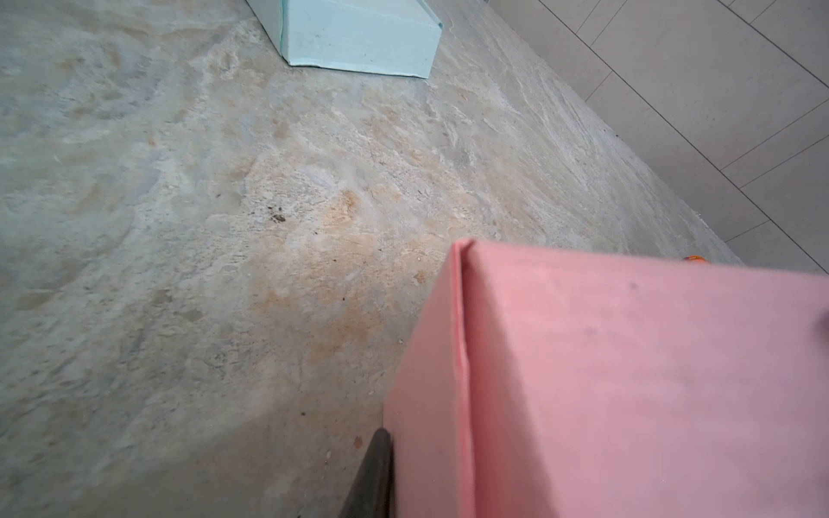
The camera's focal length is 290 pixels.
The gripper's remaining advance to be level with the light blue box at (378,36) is 0.24 meters.
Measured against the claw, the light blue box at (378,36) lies left.
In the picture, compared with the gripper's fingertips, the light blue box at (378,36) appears higher.
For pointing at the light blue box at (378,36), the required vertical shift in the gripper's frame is up.
